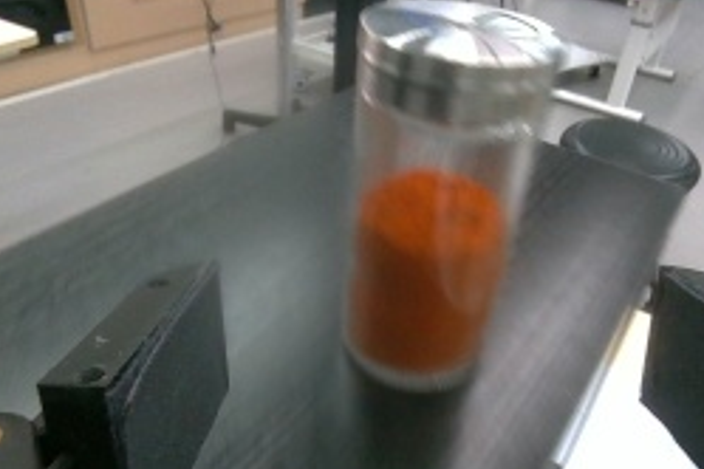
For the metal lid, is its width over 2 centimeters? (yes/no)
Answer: yes
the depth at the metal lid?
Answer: 13.1 centimeters
